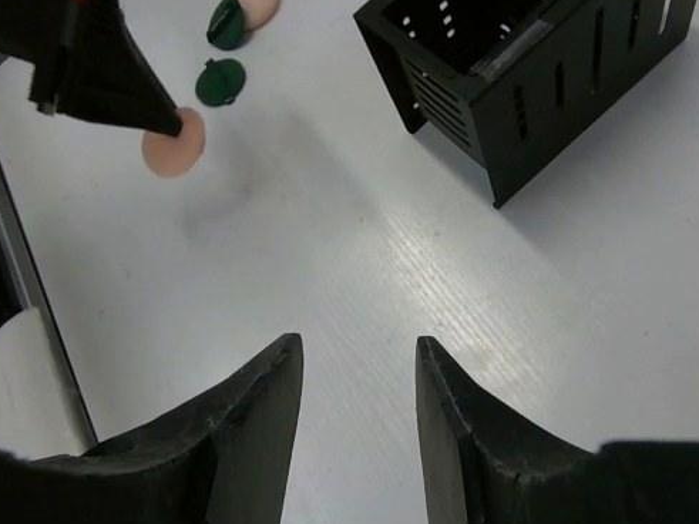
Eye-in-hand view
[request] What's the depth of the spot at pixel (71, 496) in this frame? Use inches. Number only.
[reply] 1.8
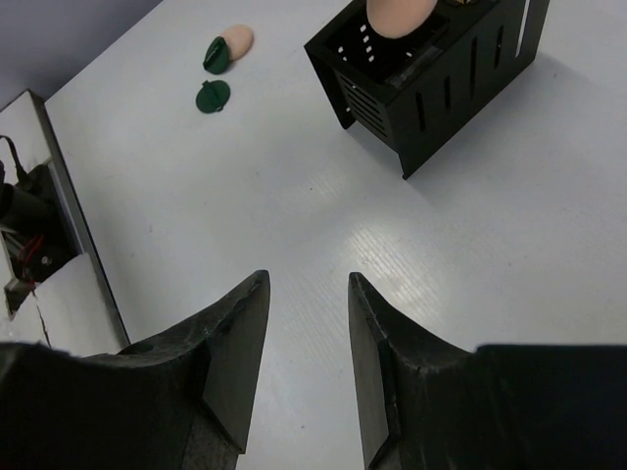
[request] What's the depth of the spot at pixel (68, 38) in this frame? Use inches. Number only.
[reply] 26.4
